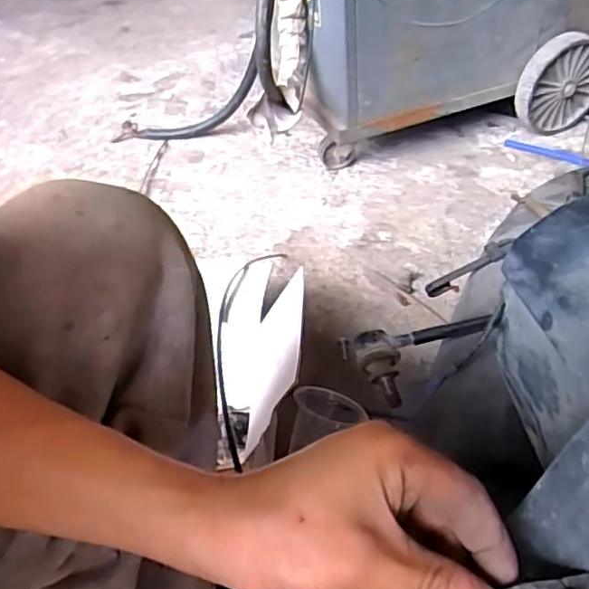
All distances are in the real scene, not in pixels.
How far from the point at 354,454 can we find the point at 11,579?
0.210 meters

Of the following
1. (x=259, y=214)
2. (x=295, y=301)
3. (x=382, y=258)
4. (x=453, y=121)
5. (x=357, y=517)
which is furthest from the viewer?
(x=453, y=121)

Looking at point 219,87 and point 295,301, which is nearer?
point 295,301

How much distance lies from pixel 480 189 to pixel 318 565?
1.042 meters

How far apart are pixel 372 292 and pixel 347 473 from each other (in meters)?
0.741

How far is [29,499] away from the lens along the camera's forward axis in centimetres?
25.7

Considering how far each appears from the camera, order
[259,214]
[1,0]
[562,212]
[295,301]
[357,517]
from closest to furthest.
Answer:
[357,517] → [562,212] → [295,301] → [259,214] → [1,0]

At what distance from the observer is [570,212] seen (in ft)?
1.131

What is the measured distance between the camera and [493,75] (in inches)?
45.64

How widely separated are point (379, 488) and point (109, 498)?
107mm

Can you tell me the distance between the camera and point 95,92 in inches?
65.76

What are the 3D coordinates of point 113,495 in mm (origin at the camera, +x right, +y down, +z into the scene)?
(-72, 80, 249)

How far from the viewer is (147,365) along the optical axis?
358 millimetres

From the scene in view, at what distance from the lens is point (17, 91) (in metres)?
1.669

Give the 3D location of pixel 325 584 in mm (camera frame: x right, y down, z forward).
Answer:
(11, 107, 229)

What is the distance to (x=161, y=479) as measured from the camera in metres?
0.253

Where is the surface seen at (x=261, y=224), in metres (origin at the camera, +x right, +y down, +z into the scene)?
(-0.061, -0.127, 1.140)

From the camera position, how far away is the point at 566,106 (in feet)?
4.034

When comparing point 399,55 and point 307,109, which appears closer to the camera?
point 399,55

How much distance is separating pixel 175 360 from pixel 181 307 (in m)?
0.031

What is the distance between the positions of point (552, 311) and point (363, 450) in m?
0.139

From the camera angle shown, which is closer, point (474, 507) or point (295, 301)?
point (474, 507)

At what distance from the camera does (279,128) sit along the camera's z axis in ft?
3.560
